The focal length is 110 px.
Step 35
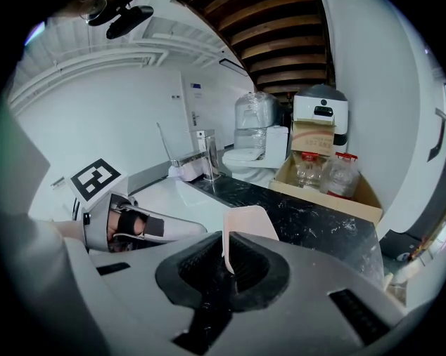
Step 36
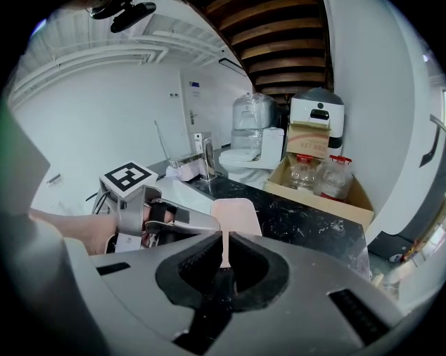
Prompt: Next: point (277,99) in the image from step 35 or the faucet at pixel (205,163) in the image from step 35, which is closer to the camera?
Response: the faucet at pixel (205,163) in the image from step 35

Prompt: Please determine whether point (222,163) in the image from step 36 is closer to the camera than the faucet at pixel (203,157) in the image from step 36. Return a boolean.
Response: false

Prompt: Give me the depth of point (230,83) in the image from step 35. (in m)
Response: 2.64 m

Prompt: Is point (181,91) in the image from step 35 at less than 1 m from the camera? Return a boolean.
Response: false

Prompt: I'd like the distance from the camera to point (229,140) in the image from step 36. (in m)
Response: 3.46 m

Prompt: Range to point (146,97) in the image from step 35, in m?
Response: 1.47 m

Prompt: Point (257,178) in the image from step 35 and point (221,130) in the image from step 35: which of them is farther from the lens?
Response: point (221,130) in the image from step 35

